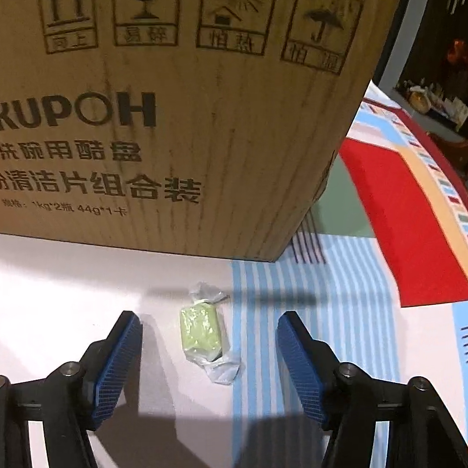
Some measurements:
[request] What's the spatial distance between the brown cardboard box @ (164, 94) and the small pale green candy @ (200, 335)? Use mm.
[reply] 95 mm
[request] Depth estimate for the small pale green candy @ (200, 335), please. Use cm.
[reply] 11 cm
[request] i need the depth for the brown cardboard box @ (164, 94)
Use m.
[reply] 0.07 m
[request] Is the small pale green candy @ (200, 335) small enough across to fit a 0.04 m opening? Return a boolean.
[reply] True
